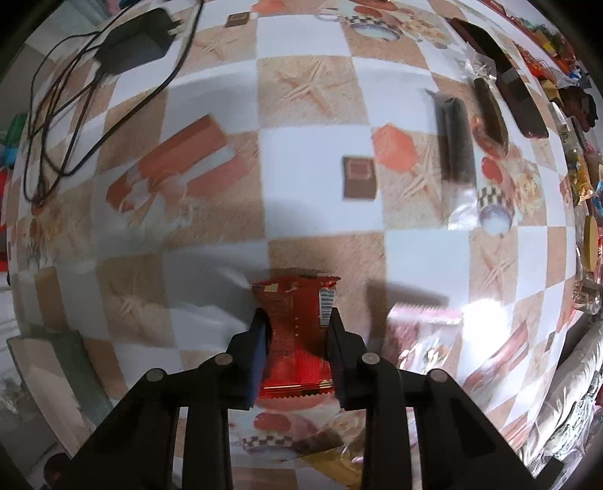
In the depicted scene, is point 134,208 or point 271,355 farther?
point 134,208

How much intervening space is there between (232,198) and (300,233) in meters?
0.040

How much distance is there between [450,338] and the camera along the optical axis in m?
0.124

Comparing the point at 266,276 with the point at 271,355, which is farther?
the point at 266,276

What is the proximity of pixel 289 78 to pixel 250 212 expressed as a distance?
88 mm

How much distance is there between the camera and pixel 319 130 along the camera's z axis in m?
0.113

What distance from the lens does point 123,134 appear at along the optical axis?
0.112m

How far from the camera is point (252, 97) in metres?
0.111

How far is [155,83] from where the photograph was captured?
0.109m

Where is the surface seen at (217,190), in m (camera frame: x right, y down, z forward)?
(-0.043, -0.036, 0.116)

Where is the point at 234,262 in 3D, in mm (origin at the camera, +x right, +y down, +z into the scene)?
(-33, 3, 120)

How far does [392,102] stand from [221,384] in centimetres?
16.4

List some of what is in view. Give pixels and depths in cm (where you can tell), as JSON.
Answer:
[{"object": "checkered tablecloth", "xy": [309, 196], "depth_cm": 11.6}, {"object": "red snack packet", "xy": [298, 336], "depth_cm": 9.4}, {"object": "power adapter", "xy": [136, 42]}]

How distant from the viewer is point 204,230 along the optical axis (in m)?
0.118

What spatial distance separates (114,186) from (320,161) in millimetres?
137

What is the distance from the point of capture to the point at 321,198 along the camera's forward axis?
4.59 inches

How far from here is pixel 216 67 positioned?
10.8 centimetres

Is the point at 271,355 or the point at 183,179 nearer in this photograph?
the point at 271,355
